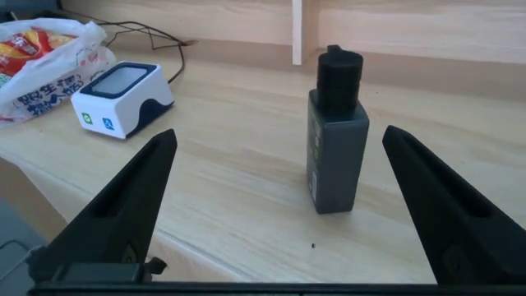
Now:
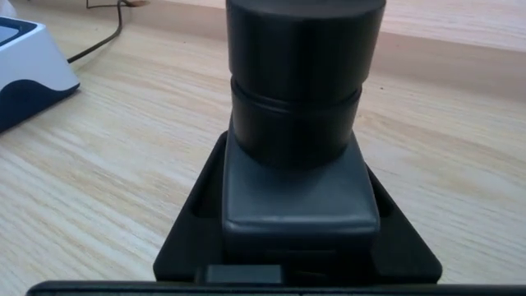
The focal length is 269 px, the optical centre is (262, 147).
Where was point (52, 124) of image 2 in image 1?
[165, 125]
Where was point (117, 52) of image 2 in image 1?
[188, 79]
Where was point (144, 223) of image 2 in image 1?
[241, 169]
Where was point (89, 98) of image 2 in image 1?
[182, 109]
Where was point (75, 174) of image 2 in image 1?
[192, 150]
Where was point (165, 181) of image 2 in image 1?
[246, 150]
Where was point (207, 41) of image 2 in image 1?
[250, 68]
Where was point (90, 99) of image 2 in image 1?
[183, 110]
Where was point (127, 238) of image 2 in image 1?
[234, 176]
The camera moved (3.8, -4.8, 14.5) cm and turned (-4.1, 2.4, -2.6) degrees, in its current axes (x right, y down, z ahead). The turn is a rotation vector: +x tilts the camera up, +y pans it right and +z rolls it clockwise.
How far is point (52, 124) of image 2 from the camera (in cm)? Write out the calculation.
Match in image 1: (165, 125)
Lens distortion: small
Without the rotation = (165, 125) rotated by (4.1, -2.4, 2.6) degrees = (153, 100)
Parallax in x = 153 - 52 = 101 px
Pixels from centre = 153 - 262 = -109 px
Depth = (focal length * move right - pixels from centre * move ahead) / parallax = (269 * 3.8 - (-109) * 14.5) / 101 = (1022.2 - (-1580.5)) / 101 = 2602.7 / 101 = 25.8 cm
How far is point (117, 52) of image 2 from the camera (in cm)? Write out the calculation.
Match in image 1: (188, 79)
Lens distortion: small
Without the rotation = (188, 79) rotated by (4.1, -2.4, 2.6) degrees = (178, 53)
Parallax in x = 178 - 117 = 61 px
Pixels from centre = 178 - 262 = -84 px
Depth = (focal length * move right - pixels from centre * move ahead) / parallax = (269 * 3.8 - (-84) * 14.5) / 61 = (1022.2 - (-1218)) / 61 = 2240.2 / 61 = 36.7 cm
